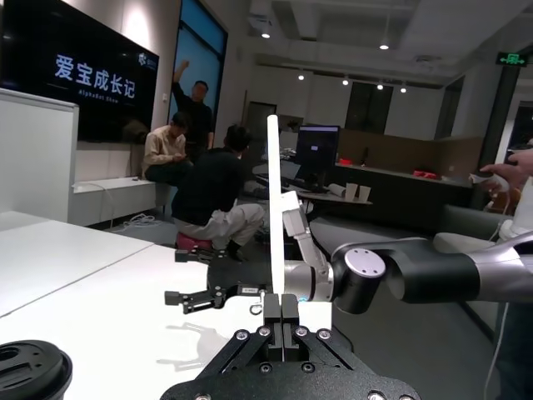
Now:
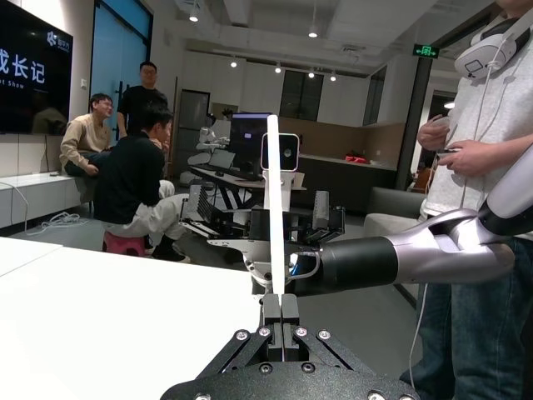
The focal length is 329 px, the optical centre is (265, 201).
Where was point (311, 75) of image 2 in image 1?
[379, 87]
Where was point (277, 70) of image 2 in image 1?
[345, 82]
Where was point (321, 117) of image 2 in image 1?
[388, 129]
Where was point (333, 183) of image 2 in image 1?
[401, 199]
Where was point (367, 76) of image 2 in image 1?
[442, 87]
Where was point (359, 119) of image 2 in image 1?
[430, 132]
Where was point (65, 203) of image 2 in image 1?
[143, 205]
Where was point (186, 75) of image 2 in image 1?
[254, 88]
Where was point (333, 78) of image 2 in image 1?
[403, 90]
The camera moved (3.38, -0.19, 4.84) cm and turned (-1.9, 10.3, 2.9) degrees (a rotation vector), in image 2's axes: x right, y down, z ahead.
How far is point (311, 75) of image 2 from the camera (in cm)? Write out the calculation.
In image 1: (379, 87)
Lens distortion: small
Without the rotation = (379, 87) rotated by (1.9, -10.3, -2.9) degrees = (311, 76)
Shift in y = 76 - 75 = 1 px, too small to triangulate
Depth by eye ≈ 582.7 cm
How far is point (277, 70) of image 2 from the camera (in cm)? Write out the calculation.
In image 1: (345, 82)
Lens distortion: small
Without the rotation = (345, 82) rotated by (1.9, -10.3, -2.9) degrees = (279, 70)
Shift in x = 279 - 277 = 2 px, too small to triangulate
Depth by eye ≈ 586.5 cm
